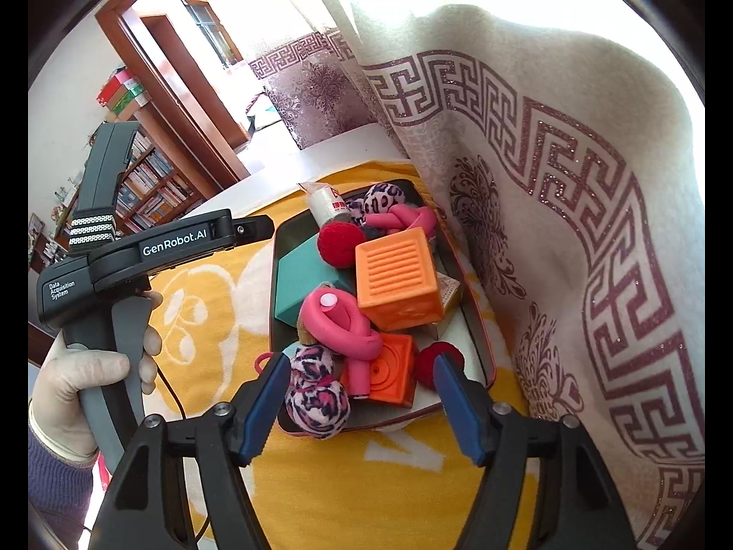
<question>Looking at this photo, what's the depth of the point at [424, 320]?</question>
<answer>Maybe 19.1 cm.</answer>
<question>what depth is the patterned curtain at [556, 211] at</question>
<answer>9.1 cm, roughly.</answer>
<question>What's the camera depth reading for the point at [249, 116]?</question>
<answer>I'd say 242.5 cm.</answer>
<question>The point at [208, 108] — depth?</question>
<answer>I'd say 181.6 cm.</answer>
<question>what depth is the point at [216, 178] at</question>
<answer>Around 154.9 cm.</answer>
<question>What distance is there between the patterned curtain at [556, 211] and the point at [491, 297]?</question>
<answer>My estimate is 15.2 cm.</answer>
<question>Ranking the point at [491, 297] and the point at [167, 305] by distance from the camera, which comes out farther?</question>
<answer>The point at [167, 305] is deeper.</answer>
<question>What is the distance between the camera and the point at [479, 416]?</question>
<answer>Approximately 7.0 cm.</answer>
